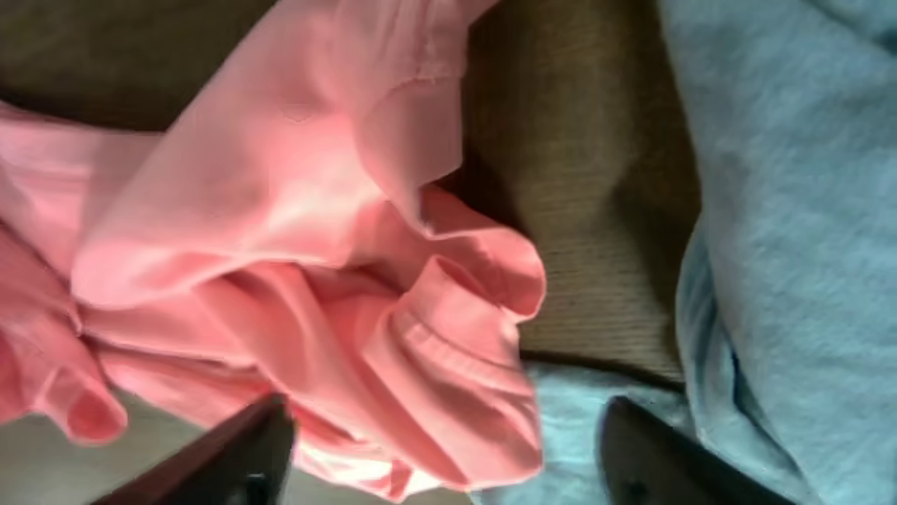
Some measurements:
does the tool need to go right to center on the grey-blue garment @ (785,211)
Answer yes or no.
Yes.
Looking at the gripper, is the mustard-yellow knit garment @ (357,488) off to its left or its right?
I can't answer that: there isn't a mustard-yellow knit garment in the photo.
